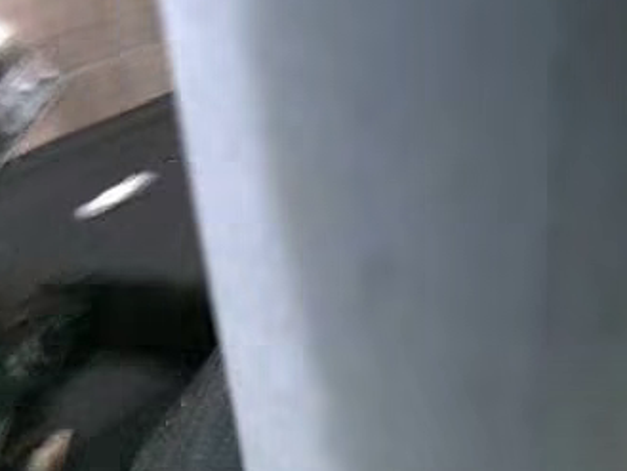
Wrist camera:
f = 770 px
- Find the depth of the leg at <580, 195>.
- 0.046 m
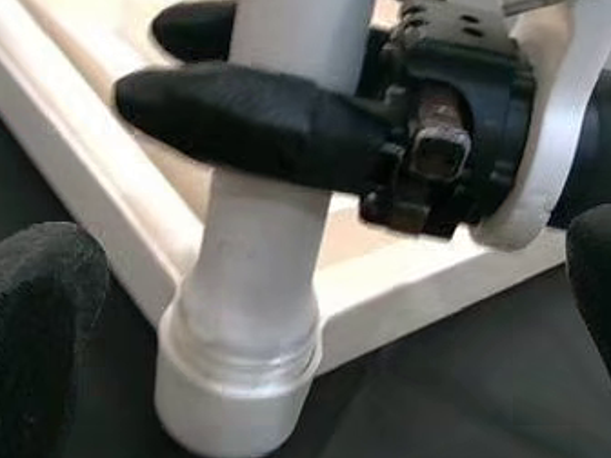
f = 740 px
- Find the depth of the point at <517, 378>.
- 0.341 m
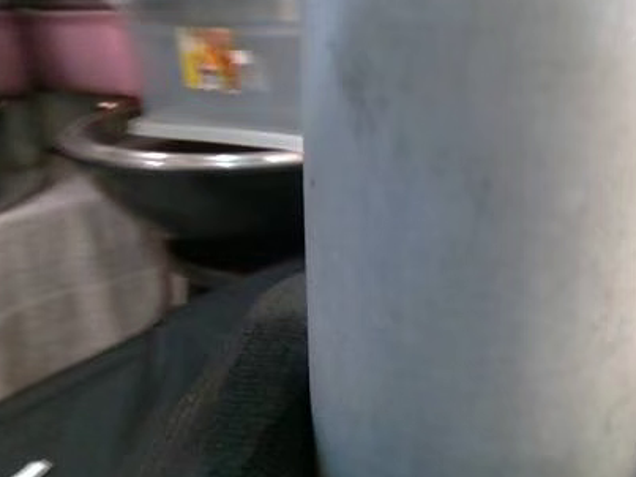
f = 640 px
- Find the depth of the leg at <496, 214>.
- 0.049 m
